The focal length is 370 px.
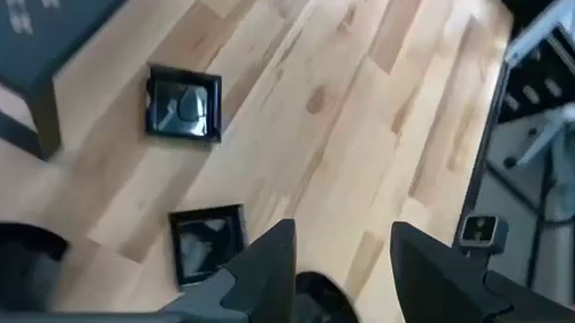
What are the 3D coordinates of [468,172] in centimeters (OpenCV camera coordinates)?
(25.3, 1.6, 50.1)

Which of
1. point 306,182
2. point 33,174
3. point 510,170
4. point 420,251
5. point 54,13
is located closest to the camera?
point 420,251

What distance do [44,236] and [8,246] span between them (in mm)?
20

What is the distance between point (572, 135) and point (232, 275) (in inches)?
102.15

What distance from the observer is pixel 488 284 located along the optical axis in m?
0.065

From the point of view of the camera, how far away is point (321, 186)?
1.270 feet

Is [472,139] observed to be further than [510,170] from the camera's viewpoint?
No

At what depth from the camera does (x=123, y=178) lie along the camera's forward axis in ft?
0.998

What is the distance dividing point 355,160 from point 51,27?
0.312 metres

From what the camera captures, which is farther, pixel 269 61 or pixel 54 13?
pixel 269 61

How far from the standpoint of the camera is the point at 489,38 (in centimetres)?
58.7

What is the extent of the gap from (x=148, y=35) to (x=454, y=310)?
33.7 centimetres

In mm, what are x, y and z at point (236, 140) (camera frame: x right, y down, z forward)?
(-47, -19, 354)

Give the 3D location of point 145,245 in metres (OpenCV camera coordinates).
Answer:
(-0.112, 0.067, 0.301)

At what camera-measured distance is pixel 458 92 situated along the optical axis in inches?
20.57

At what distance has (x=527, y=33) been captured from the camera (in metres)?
0.586

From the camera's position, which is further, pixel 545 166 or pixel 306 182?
pixel 545 166

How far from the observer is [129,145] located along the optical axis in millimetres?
311

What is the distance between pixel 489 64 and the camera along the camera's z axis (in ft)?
1.879

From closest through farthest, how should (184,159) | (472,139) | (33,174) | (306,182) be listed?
(33,174) → (184,159) → (306,182) → (472,139)

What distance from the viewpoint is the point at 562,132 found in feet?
6.704

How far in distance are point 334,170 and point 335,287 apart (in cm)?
12.3

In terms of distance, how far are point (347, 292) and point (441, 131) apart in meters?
0.255
